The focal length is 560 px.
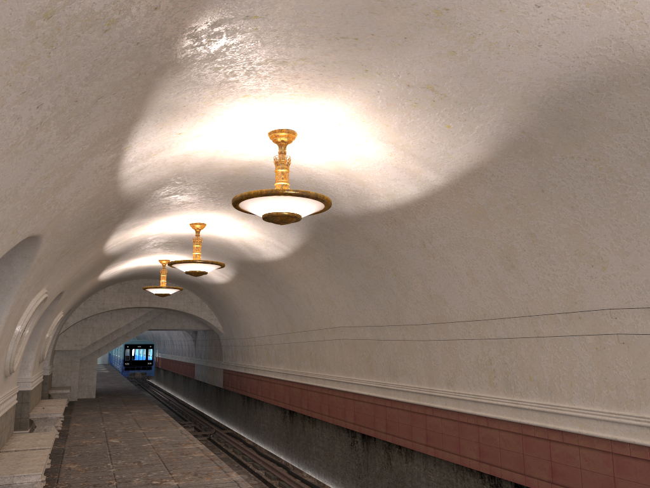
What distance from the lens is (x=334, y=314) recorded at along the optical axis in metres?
10.7

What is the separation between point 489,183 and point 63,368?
57.9 ft

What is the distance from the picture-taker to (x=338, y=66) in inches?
173

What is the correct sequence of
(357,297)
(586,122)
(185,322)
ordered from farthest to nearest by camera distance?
(185,322) → (357,297) → (586,122)

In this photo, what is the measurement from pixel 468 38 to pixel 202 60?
6.01 ft

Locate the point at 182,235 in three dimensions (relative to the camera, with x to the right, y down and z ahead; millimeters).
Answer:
(-2843, -171, 11230)

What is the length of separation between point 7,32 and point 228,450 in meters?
15.0

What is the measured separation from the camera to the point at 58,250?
653 cm

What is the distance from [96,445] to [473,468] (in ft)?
23.7

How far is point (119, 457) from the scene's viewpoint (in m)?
9.50

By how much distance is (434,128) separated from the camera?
5172 millimetres

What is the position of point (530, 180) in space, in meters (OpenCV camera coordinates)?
(1.87, -0.58, 5.12)

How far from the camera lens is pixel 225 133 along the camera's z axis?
5594 millimetres

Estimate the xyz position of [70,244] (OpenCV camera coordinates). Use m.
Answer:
(-3.14, 0.01, 6.96)

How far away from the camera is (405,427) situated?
341 inches

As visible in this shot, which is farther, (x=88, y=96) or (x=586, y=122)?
(x=586, y=122)

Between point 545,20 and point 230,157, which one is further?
point 230,157

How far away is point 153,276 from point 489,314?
45.0ft

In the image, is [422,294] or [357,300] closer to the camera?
[422,294]

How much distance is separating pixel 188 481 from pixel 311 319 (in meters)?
4.70

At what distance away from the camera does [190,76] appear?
3916 millimetres

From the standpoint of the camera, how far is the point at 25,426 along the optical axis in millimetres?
11234

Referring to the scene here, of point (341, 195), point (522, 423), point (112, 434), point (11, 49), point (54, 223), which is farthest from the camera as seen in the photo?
point (112, 434)
